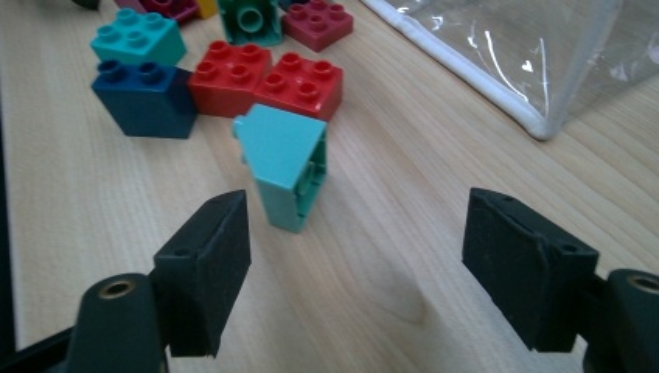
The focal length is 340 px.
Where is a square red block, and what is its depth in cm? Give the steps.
Pixel: (300, 89)
Edges: (267, 76), (341, 94)
Span in the image = sqrt((341 - 267)^2 + (94 - 76)^2) = 76 px
Physical span ≈ 3.5 cm
Depth = focal length * physical span / span in the image = 340 * 3.5 / 76 = 15.7 cm
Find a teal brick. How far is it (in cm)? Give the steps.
Pixel: (251, 19)
Edges: (223, 23), (278, 23)
Span in the image = 278 - 223 = 55 px
Physical span ≈ 3.0 cm
Depth = focal length * physical span / span in the image = 340 * 3.0 / 55 = 18.5 cm
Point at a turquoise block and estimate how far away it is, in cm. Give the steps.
Pixel: (280, 135)
Edges: (264, 206), (289, 113)
Span in the image = sqrt((289 - 264)^2 + (206 - 113)^2) = 96 px
Physical span ≈ 3.5 cm
Depth = focal length * physical span / span in the image = 340 * 3.5 / 96 = 12.4 cm
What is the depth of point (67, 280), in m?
0.121
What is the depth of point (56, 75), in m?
0.184
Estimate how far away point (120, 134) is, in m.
0.160
